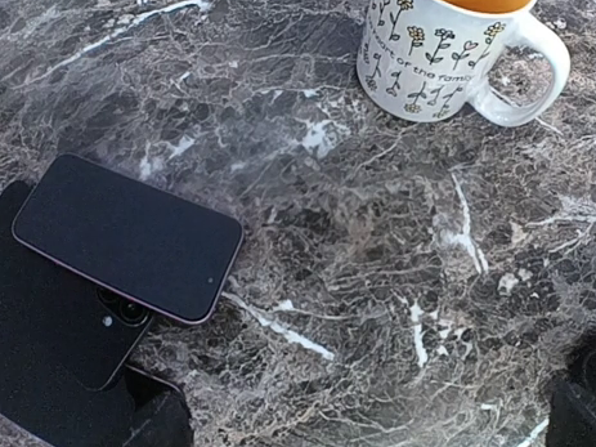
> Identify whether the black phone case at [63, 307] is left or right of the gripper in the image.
Should be left.
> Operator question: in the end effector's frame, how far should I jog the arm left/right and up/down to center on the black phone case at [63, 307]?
Move the gripper 18 cm to the left and 7 cm down.
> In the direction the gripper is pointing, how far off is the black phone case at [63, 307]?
That'd be 10 cm.
